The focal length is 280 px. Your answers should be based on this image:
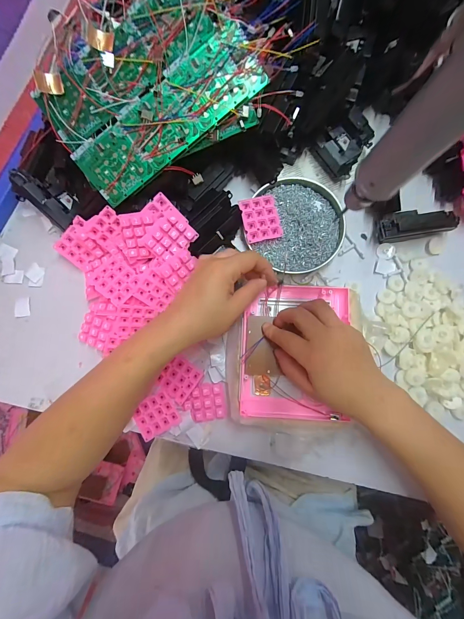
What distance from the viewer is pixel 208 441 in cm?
37.4

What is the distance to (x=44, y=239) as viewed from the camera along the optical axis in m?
0.415

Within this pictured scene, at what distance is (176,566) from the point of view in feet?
0.821

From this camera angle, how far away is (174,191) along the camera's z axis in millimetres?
372

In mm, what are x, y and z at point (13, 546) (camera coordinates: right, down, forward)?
(-160, 174, 204)

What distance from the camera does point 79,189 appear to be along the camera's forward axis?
0.404 m

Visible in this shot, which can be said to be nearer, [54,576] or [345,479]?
[54,576]

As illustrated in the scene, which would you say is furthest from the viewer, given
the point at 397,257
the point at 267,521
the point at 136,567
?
the point at 397,257

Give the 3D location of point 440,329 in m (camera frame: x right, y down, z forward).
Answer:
(0.273, 0.027, 0.363)

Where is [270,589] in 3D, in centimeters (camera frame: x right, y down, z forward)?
(3.1, 22.8, 22.7)

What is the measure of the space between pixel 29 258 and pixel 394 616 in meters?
0.578

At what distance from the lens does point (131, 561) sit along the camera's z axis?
254 mm

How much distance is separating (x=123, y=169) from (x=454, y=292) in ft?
1.523

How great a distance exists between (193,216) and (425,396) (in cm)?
39.2

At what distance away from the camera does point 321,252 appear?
0.380 m

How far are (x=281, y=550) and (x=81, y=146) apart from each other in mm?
482

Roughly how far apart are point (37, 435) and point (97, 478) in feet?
3.022

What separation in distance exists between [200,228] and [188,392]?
0.225m

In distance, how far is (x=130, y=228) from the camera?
361 millimetres

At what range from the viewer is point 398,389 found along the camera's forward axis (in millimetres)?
286

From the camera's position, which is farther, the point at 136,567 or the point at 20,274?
the point at 20,274

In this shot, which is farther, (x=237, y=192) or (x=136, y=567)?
(x=237, y=192)

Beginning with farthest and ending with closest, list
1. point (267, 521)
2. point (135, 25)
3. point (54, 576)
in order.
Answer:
point (135, 25)
point (267, 521)
point (54, 576)
